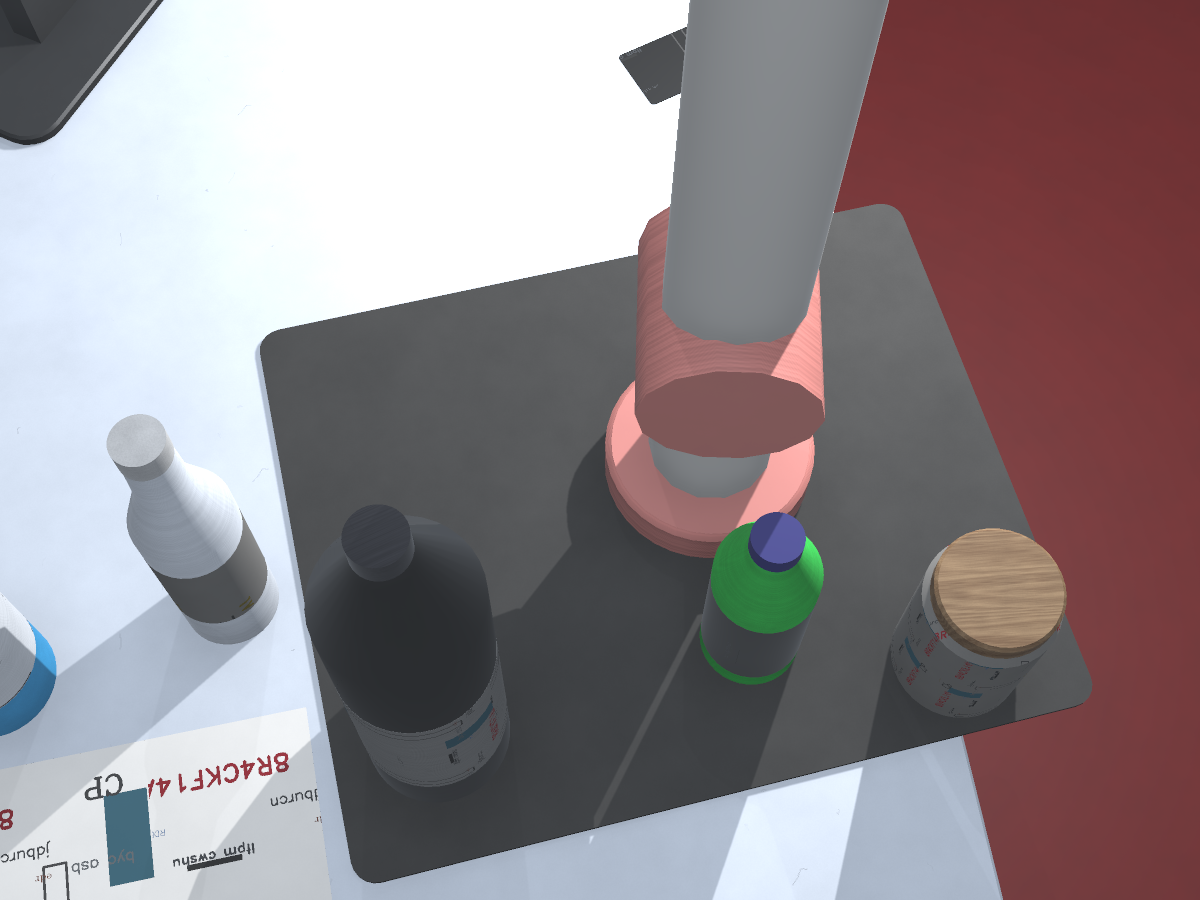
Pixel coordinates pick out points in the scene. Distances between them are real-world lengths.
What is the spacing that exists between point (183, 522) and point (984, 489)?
1.698 ft

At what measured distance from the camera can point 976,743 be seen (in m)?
1.620

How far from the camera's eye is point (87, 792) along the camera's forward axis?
922mm

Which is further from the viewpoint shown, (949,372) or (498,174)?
(498,174)

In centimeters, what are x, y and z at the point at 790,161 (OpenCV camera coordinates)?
(8.2, -12.4, 65.4)

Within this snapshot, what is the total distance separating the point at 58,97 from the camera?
114.1cm

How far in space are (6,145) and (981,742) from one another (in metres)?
1.117

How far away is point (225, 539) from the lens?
0.850 meters

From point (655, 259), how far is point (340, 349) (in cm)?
30.1

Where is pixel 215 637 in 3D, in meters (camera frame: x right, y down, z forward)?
(-0.241, 0.117, 0.954)

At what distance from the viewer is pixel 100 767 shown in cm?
92.9

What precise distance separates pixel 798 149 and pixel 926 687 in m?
0.397

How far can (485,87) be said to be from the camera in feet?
3.807

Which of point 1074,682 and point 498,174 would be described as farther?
point 498,174

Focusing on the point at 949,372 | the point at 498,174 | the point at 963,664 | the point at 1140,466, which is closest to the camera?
the point at 963,664

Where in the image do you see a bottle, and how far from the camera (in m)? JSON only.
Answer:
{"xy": [193, 535], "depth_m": 0.830}

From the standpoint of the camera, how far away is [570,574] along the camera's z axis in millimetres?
984

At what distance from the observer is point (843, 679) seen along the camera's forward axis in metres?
0.954
